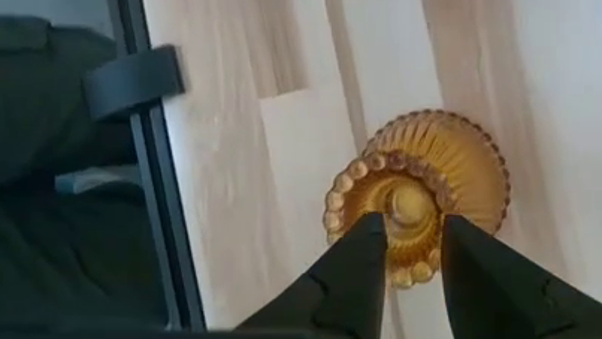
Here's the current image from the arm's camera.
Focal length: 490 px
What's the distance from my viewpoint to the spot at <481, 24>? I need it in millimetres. The camera is 194 mm from the spot at <481, 24>.
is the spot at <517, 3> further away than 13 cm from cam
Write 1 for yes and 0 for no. 1
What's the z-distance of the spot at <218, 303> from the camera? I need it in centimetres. Maybe 23.9 cm.
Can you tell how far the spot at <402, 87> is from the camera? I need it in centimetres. Roughly 20.7 cm from the viewpoint.
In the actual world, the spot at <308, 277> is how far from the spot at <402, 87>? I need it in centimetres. The distance is about 14.9 cm.
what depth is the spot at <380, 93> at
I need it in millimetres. Its depth is about 210 mm.
